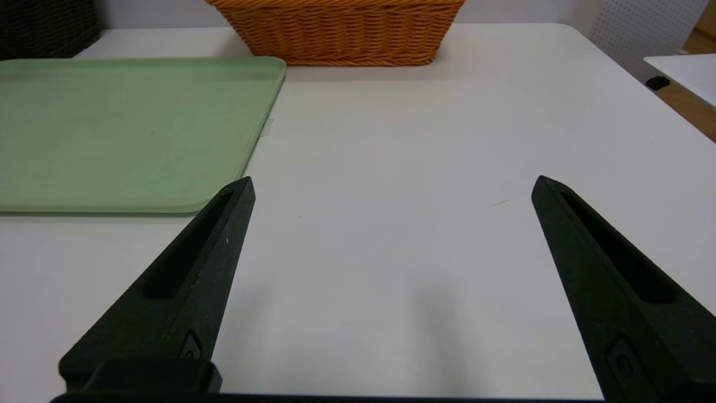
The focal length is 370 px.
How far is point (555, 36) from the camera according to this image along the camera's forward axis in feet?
1.821

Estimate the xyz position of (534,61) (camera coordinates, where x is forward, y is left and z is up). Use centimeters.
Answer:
(48.0, -23.0, 19.2)

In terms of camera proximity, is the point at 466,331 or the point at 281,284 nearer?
the point at 466,331

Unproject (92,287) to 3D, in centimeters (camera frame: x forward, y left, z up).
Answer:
(21.3, 15.8, -4.8)

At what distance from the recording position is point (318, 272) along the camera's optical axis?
22.2 cm

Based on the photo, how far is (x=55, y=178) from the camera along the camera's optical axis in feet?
0.932

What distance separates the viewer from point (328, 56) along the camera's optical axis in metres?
0.449

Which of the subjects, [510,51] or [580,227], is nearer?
[580,227]

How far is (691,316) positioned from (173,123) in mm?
387

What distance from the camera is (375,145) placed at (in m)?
0.327

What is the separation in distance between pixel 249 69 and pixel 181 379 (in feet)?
1.475

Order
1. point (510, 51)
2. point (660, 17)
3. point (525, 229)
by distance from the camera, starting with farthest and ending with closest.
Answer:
point (660, 17)
point (510, 51)
point (525, 229)

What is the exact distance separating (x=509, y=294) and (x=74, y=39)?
2.070 feet

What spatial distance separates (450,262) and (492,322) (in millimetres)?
44

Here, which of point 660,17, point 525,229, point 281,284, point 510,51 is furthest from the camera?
point 660,17

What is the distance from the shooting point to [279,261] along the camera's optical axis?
0.228m

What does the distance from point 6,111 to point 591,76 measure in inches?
25.44

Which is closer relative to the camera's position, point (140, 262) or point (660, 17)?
point (140, 262)

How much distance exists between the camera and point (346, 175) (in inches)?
11.57

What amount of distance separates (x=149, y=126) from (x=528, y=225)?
1.127 ft

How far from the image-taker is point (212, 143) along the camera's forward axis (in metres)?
0.325

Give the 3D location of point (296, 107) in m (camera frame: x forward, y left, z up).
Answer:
(0.383, 0.068, 0.103)

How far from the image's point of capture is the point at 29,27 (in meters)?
0.436
